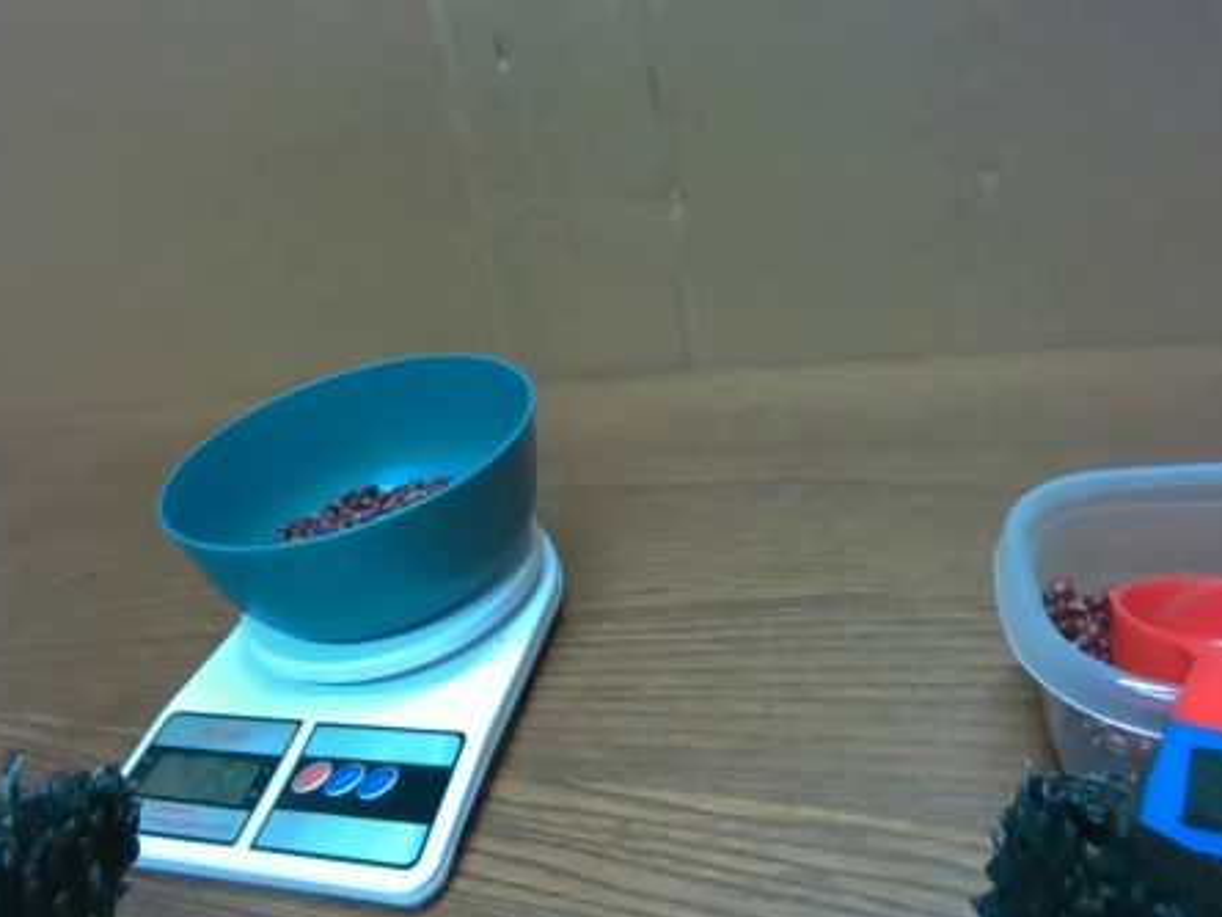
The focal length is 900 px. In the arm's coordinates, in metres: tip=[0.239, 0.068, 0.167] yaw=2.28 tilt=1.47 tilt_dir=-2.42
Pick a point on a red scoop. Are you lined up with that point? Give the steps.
Red scoop: pixel (1201, 651)
Going straight down, the gripper lands: below the image
Error right in the image ≈ 0.148 m
Error up in the image ≈ 0.118 m
Image right, in the arm's axes = (cos(yaw), sin(yaw)) = (cos(2.28), sin(2.28)) = (-0.651, 0.759)
Image up, in the arm's axes = (-sin(yaw), cos(yaw)) = (-0.759, -0.651)
Move = error right × image right + error up × image up = 0.148 × (-0.651, 0.759) + 0.118 × (-0.759, -0.651) = (-0.186, 0.036) m
Target = tip + move = (0.239, 0.068) + (-0.186, 0.036) = (0.053, 0.104) m
Length of the move = √((-0.186)² + 0.036²) = 0.189 m
Lined up (within 0.02 m)? 0.189 ≥ 0.02, so no
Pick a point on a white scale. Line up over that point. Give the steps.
White scale: pixel (315, 755)
Going straight down, the gripper lands: below the image
Error right in the image ≈ -0.134 m
Error up in the image ≈ 0.183 m
Image right, in the arm's axes = (cos(yaw), sin(yaw)) = (cos(2.28), sin(2.28)) = (-0.651, 0.759)
Image up, in the arm's axes = (-sin(yaw), cos(yaw)) = (-0.759, -0.651)
Move = error right × image right + error up × image up = -0.134 × (-0.651, 0.759) + 0.183 × (-0.759, -0.651) = (-0.052, -0.221) m
Target = tip + move = (0.239, 0.068) + (-0.052, -0.221) = (0.187, -0.153) m
Length of the move = √((-0.052)² + (-0.221)²) = 0.227 m
Already lined up (within 0.02 m)? 0.227 ≥ 0.02, so no
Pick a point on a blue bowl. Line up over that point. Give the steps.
Blue bowl: pixel (411, 417)
Going straight down, the gripper lands: below the image
Error right in the image ≈ -0.107 m
Error up in the image ≈ 0.359 m
Image right, in the arm's axes = (cos(yaw), sin(yaw)) = (cos(2.28), sin(2.28)) = (-0.651, 0.759)
Image up, in the arm's axes = (-sin(yaw), cos(yaw)) = (-0.759, -0.651)
Move = error right × image right + error up × image up = -0.107 × (-0.651, 0.759) + 0.359 × (-0.759, -0.651) = (-0.203, -0.315) m
Target = tip + move = (0.239, 0.068) + (-0.203, -0.315) = (0.036, -0.247) m
Length of the move = √((-0.203)² + (-0.315)²) = 0.375 m
Already lined up (within 0.02 m)? 0.375 ≥ 0.02, so no
